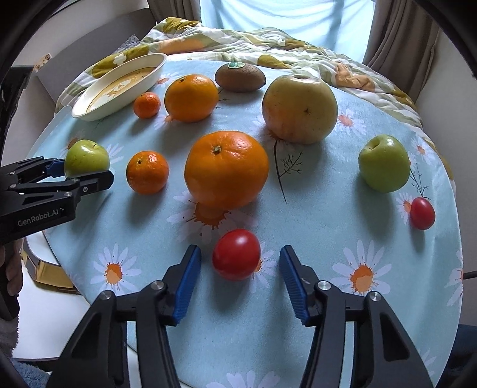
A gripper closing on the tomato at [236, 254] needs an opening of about 2.9 cm.
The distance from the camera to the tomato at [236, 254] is 10.1 cm.
